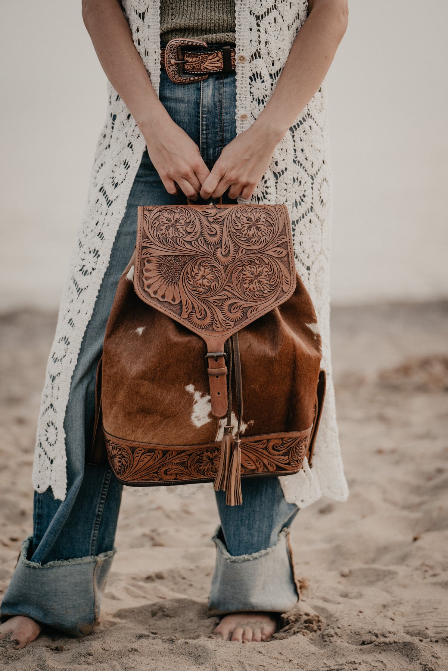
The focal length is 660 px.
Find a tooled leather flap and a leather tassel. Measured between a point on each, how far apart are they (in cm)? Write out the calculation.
Tooled leather flap: at (214, 265), depth ≈ 90.3 cm
Leather tassel: at (224, 459), depth ≈ 87.2 cm
Gap in the image plane ≈ 26.0 cm
Depth gap = 90.3 - 87.2 = 3.1 cm
Distance = √(gap in the image plane² + depth gap²) = √(26.0² + 3.1²) = 26.2 cm
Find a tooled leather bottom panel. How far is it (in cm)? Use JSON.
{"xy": [202, 459], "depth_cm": 90.3}
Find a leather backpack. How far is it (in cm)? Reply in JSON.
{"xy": [208, 353], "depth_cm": 85.7}
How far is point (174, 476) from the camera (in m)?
0.901
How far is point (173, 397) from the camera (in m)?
0.868
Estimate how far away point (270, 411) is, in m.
0.900
